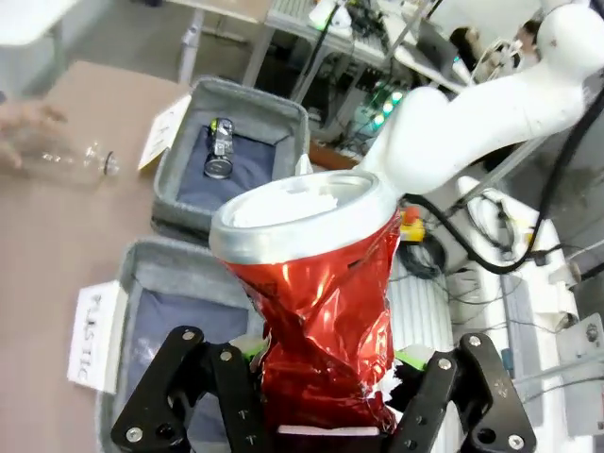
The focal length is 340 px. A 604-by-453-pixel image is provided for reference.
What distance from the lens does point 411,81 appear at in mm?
1593

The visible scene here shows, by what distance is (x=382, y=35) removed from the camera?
1632mm

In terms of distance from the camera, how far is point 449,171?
1.633 ft

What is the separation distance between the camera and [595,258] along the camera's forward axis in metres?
0.923

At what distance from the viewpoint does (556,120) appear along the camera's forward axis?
371 millimetres

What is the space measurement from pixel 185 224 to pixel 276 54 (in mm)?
2106

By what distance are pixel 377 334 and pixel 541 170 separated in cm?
324.2

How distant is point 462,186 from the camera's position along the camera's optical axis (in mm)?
974

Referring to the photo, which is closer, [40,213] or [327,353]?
[327,353]

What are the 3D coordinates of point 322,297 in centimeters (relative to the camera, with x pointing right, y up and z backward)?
(0.5, -1.7, -8.6)

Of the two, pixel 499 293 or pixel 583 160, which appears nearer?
pixel 499 293

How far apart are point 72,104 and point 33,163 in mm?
165

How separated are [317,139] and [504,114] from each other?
1595 millimetres

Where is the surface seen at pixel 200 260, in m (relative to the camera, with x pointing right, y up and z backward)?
(-0.137, -0.040, -0.450)

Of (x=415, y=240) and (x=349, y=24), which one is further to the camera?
(x=349, y=24)

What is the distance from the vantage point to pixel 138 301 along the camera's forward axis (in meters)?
0.445

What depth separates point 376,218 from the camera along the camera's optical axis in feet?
0.296

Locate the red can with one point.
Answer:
[322,322]
